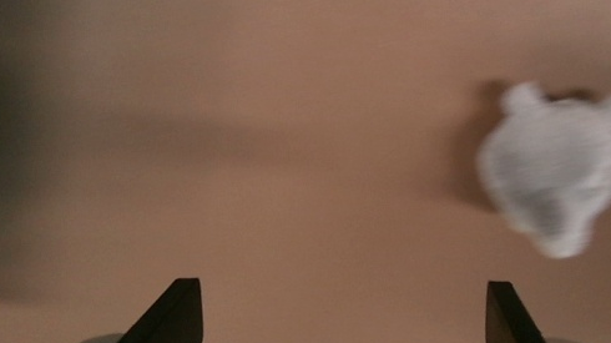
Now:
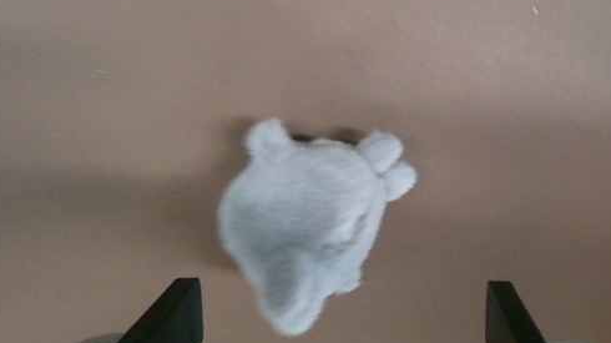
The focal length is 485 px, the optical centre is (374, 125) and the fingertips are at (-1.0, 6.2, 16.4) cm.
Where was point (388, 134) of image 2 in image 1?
out of view
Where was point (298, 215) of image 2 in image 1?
[556, 165]
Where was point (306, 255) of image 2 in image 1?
[567, 196]
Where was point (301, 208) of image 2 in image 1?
[557, 160]
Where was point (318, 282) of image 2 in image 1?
[578, 218]
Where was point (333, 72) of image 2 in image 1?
[573, 38]
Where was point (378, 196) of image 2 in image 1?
out of view
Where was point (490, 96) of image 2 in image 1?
out of view
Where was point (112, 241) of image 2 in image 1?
[395, 181]
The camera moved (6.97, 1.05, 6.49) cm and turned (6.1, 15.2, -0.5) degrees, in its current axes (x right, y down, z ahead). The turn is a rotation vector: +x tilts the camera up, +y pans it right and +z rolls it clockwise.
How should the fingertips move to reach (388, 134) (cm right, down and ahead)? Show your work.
In image 1: out of view, so can't triangulate
Depth: about 27.8 cm
Right of the camera = (x - centre x) * depth / focal length = (388 - 374) * 27.8 / 485 = 0.8 cm
Down from the camera = (y - centre y) * depth / focal length = (134 - 125) * 27.8 / 485 = 0.5 cm
Offset = (right, down, depth) - fingertips = (0.8, 0.5, 27.8) - (-1.0, 6.2, 16.4) = (1.8, -5.7, 11.4) cm
Between the fingers? no
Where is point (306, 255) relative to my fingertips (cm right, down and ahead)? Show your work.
In image 1: (567, 196)
Lens distortion: small
With the camera's turn undone = (567, 196) rotated by (-6.1, -15.2, 0.5) degrees = (431, 245)
Shift in x = 431 - 306 = 125 px
Pixels from centre = 431 - 374 = 57 px
Depth = (focal length * move right - pixels from centre * move ahead) / shift = (485 * 6.97 - 57 * 6.49) / 125 = (3380.45 - 369.93) / 125 = 3010.52 / 125 = 24.1 cm
Right of the camera = (x - centre x) * depth / focal length = (306 - 374) * 24.1 / 485 = -3.4 cm
Down from the camera = (y - centre y) * depth / focal length = (255 - 125) * 24.1 / 485 = 6.5 cm
Offset = (right, down, depth) - fingertips = (-3.4, 6.5, 24.1) - (-1.0, 6.2, 16.4) = (-2.4, 0.3, 7.7) cm
Between the fingers? no
